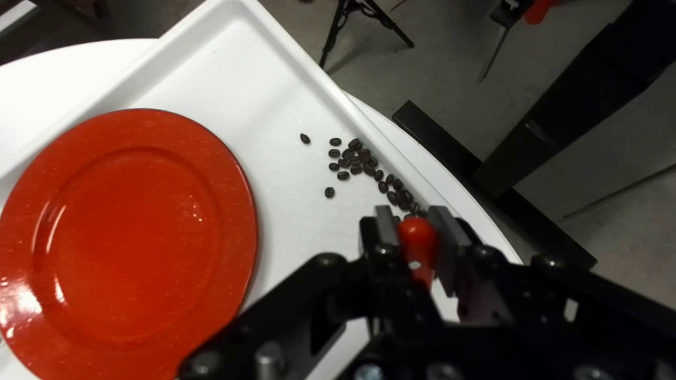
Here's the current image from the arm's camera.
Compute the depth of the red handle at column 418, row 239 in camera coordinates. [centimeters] 15.2 cm
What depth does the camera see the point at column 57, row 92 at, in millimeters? 402 mm
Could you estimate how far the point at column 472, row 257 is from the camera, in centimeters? 12.6 cm
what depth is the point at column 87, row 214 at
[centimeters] 36.3 cm
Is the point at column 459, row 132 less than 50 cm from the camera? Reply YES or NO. NO
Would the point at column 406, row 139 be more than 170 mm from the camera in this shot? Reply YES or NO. YES
